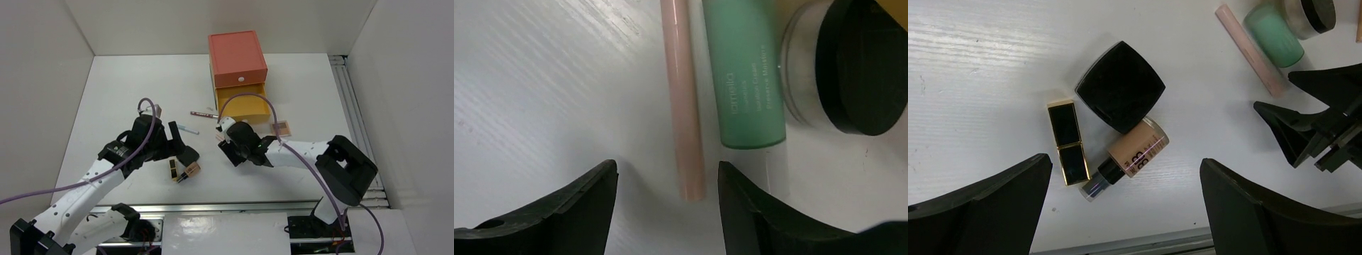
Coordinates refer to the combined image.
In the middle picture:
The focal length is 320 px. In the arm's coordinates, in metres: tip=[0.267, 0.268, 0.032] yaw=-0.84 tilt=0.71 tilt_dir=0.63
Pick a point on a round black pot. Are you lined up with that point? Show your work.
Round black pot: at (852, 62)
Spot straight below the gripper: (664, 159)
Error right in the image ≈ 0.069 m
Error up in the image ≈ 0.048 m
Image right, in the arm's axes = (cos(yaw), sin(yaw)) = (cos(-0.84), sin(-0.84)) = (0.667, -0.745)
Image up, in the arm's axes = (-sin(yaw), cos(yaw)) = (0.745, 0.667)
Move = error right · image right + error up · image up = 0.069 · (0.667, -0.745) + 0.048 · (0.745, 0.667) = (0.082, -0.019) m
New position = tip + move = (0.267, 0.268) + (0.082, -0.019) = (0.349, 0.249) m
Distance to move = √(0.082² + (-0.019)²) = 0.084 m
Lined up (within 0.02 m)? 0.084 ≥ 0.02, so no
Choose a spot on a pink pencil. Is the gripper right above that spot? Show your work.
Pink pencil: at (683, 98)
Spot straight below the gripper: (664, 159)
Error right in the image ≈ 0.009 m
Error up in the image ≈ 0.032 m
Image right, in the arm's axes = (cos(yaw), sin(yaw)) = (cos(-0.84), sin(-0.84)) = (0.667, -0.745)
Image up, in the arm's axes = (-sin(yaw), cos(yaw)) = (0.745, 0.667)
Move = error right · image right + error up · image up = 0.009 · (0.667, -0.745) + 0.032 · (0.745, 0.667) = (0.030, 0.015) m
New position = tip + move = (0.267, 0.268) + (0.030, 0.015) = (0.297, 0.283) m
Distance to move = √(0.030² + 0.015²) = 0.034 m
Lined up (within 0.02 m)? 0.034 ≥ 0.02, so no
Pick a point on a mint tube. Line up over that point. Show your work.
Mint tube: at (742, 66)
Spot straight below the gripper: (664, 159)
Error right in the image ≈ 0.031 m
Error up in the image ≈ 0.047 m
Image right, in the arm's axes = (cos(yaw), sin(yaw)) = (cos(-0.84), sin(-0.84)) = (0.667, -0.745)
Image up, in the arm's axes = (-sin(yaw), cos(yaw)) = (0.745, 0.667)
Move = error right · image right + error up · image up = 0.031 · (0.667, -0.745) + 0.047 · (0.745, 0.667) = (0.056, 0.008) m
New position = tip + move = (0.267, 0.268) + (0.056, 0.008) = (0.323, 0.276) m
Distance to move = √(0.056² + 0.008²) = 0.057 m
Lined up before the move (within 0.02 m)? 0.057 ≥ 0.02, so no
